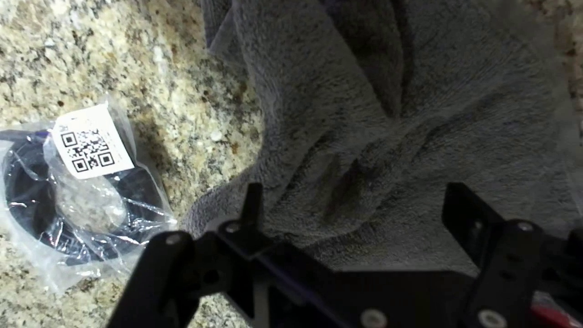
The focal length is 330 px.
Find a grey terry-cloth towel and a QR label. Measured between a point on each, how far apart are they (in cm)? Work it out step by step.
Grey terry-cloth towel: pixel (411, 89), depth ≈ 21.2 cm
QR label: pixel (92, 151), depth ≈ 25.1 cm
Gap in the image plane ≈ 22.9 cm
Depth gap = 25.1 - 21.2 = 3.9 cm
Straight-line distance = √(gap in the image plane² + depth gap²) = √(22.9² + 3.9²) = 23.2 cm
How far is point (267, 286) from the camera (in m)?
0.09
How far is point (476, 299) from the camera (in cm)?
7.5
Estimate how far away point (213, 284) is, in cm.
11.4
